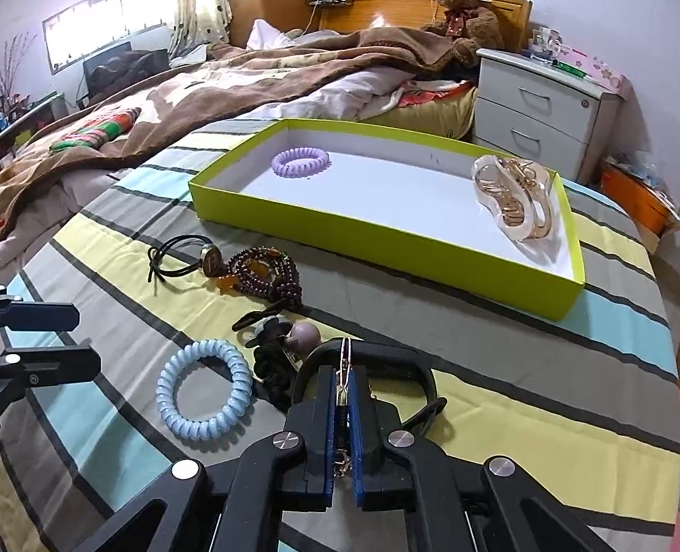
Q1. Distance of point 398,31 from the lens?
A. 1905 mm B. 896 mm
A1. B. 896 mm

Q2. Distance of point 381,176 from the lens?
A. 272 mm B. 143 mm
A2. A. 272 mm

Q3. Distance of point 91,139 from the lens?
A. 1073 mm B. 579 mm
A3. B. 579 mm

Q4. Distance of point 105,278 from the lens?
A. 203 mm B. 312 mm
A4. A. 203 mm

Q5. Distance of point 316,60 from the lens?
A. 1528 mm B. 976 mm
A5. B. 976 mm

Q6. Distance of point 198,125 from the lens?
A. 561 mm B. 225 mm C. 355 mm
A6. A. 561 mm

